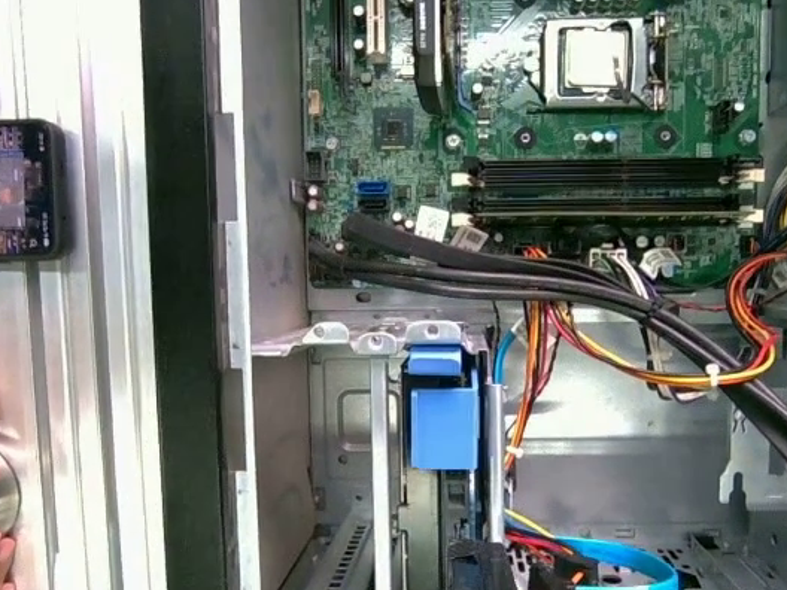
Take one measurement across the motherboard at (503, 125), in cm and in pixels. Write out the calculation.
Real size: about 24.4 cm
Edges: (304, 125), (759, 125)
Apparent size = 759 - 304 = 455 px
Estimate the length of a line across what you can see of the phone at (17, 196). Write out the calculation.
Real size: about 7.9 cm
Edges: (17, 119), (17, 259)
Apparent size = 259 - 119 = 140 px
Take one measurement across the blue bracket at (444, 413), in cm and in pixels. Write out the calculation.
Real size: about 4.0 cm
Edges: (442, 346), (446, 470)
Apparent size = sqrt((446 - 442)^2 + (470 - 346)^2) = 124 px
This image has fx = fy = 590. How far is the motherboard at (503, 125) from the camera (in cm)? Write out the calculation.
Depth = focal length * real size / apparent size = 590 * 24.4 / 455 = 31.6 cm
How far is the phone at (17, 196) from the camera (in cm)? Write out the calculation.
Depth = focal length * real size / apparent size = 590 * 7.9 / 140 = 33.3 cm
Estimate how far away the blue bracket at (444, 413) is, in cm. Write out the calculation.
Depth = focal length * real size / apparent size = 590 * 4.0 / 124 = 19.0 cm
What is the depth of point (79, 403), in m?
0.357
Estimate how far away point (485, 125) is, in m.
0.317
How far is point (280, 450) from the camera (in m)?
0.284
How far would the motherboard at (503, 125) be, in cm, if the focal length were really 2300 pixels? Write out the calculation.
Depth = focal length * real size / apparent size = 2300 * 24.4 / 455 = 123.3 cm
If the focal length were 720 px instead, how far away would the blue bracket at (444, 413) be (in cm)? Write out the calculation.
Depth = focal length * real size / apparent size = 720 * 4.0 / 124 = 23.2 cm
